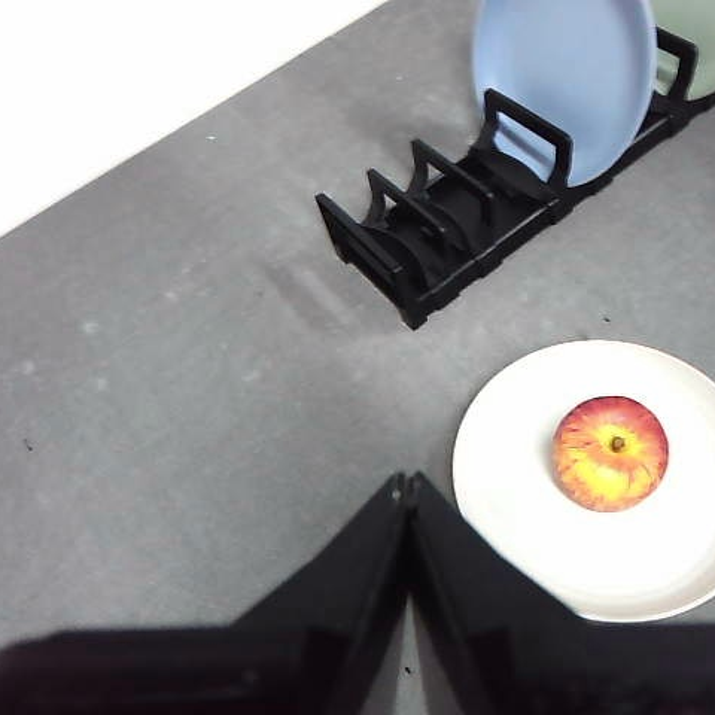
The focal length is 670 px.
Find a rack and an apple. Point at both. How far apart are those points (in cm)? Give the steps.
Rack: pixel (490, 189), depth ≈ 61.8 cm
Apple: pixel (609, 443), depth ≈ 44.5 cm
Difference in the image plane ≈ 21.7 cm
Depth difference = 61.8 - 44.5 = 17.3 cm
Straight-line distance = sqrt(difference in the image plane^2 + depth difference^2) = sqrt(21.7^2 + 17.3^2) = 27.8 cm
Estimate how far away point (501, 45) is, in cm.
62.2
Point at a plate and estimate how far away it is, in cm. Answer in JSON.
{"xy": [645, 562], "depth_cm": 44.0}
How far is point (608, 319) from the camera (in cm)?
55.0
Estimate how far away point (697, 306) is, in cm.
54.0
